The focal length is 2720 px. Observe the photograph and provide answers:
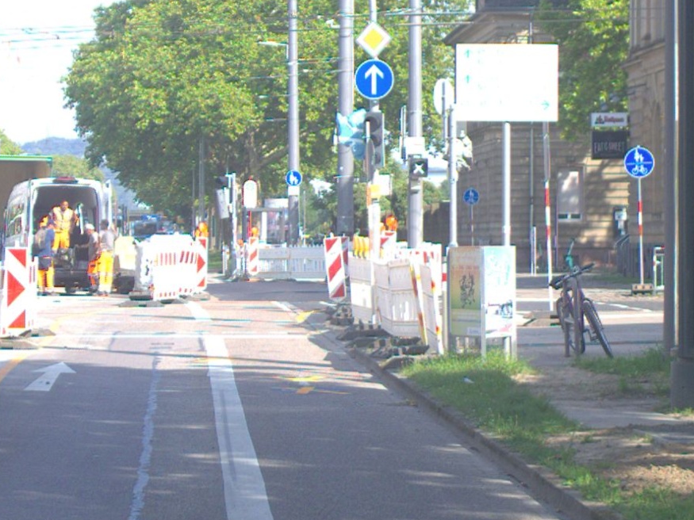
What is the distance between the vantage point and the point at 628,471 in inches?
650

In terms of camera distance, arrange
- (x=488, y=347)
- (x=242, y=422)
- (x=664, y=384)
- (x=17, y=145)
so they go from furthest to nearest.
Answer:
(x=17, y=145) → (x=488, y=347) → (x=664, y=384) → (x=242, y=422)

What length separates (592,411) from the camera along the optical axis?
73.0 ft

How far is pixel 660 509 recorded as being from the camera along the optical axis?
14619 millimetres

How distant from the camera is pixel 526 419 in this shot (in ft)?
66.4

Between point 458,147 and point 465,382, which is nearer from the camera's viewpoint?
point 465,382

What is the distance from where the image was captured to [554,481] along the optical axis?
1701 cm

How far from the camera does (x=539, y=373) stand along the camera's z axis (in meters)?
26.2

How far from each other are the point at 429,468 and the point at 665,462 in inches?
72.3

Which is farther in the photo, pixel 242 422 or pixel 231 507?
pixel 242 422

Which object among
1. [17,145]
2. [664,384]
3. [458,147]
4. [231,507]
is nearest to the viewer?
[231,507]

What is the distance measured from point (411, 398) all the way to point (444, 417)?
7.34 ft

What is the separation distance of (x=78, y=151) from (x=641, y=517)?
6004 cm

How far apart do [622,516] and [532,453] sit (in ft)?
13.1

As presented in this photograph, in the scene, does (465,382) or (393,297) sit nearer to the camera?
(465,382)

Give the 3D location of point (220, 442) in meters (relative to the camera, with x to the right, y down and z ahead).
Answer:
(-0.92, 1.33, 19.77)

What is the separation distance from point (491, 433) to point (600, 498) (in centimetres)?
498

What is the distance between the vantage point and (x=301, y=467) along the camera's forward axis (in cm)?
1807

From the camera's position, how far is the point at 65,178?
64.0m

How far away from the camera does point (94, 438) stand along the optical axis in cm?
2004

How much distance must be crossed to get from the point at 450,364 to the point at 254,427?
226 inches

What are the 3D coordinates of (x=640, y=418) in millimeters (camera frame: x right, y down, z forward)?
(2262, 1220, 21083)

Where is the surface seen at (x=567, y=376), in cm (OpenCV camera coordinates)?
(210, 110, 2606)
